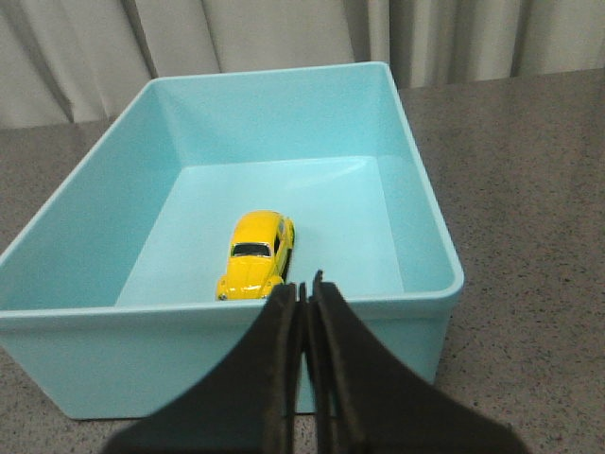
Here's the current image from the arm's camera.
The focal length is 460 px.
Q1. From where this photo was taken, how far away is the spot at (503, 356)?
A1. Approximately 29.1 centimetres.

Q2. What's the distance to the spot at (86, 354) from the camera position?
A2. About 23.3 centimetres.

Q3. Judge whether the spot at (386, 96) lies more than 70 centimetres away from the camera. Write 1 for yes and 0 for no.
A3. 0

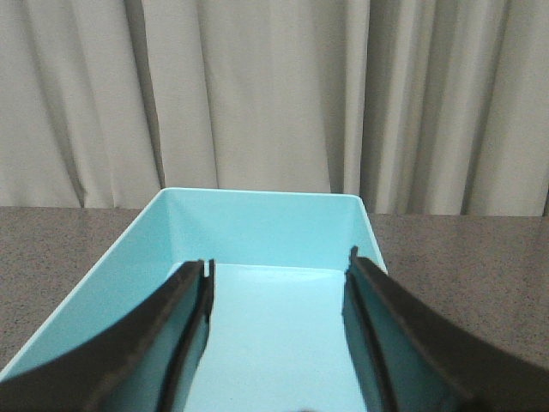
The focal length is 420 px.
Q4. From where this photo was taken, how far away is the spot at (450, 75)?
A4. Approximately 65.2 centimetres.

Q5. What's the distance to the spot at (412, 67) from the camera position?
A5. About 64.5 centimetres.

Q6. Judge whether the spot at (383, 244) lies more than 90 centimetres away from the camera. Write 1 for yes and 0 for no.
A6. 0

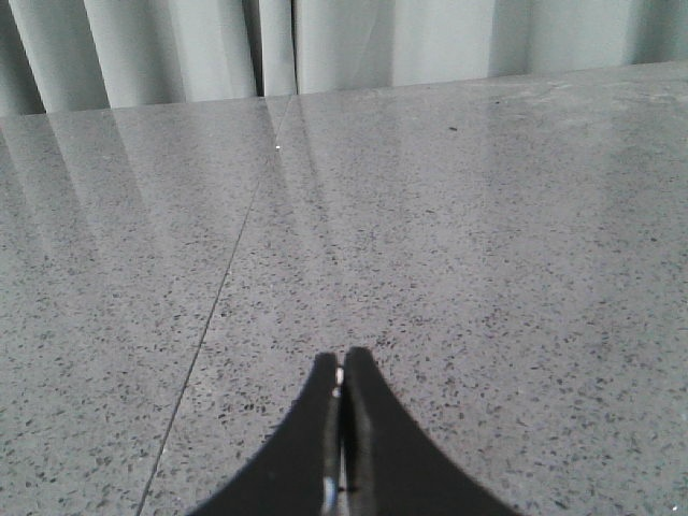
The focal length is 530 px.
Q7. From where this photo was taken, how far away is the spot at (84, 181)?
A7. Approximately 45.2 centimetres.

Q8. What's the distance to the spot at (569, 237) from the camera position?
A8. About 30.3 centimetres.

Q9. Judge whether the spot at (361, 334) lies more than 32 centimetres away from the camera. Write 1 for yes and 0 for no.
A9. 0

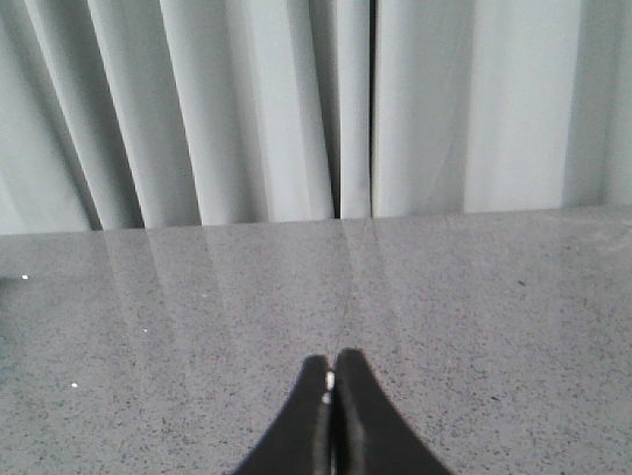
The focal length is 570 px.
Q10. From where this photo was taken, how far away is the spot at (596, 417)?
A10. Approximately 38.3 centimetres.

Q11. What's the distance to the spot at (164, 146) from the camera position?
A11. About 80.7 centimetres.

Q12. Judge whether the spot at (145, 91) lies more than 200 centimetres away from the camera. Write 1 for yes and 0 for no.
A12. 0

